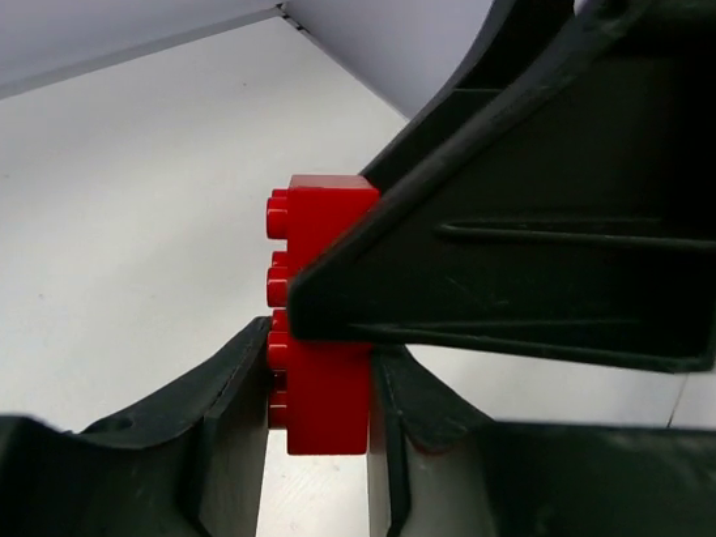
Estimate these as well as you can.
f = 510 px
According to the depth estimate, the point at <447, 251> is 10 centimeters from the camera.
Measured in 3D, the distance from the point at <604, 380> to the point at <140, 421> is 56 centimeters.
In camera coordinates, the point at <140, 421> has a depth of 7 centimeters.
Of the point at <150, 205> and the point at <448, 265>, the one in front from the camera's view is the point at <448, 265>.
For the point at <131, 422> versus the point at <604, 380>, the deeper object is the point at <604, 380>.
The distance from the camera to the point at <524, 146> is 9 centimeters.
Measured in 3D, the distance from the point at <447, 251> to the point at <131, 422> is 6 centimeters.
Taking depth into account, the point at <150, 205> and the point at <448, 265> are 43 centimeters apart.
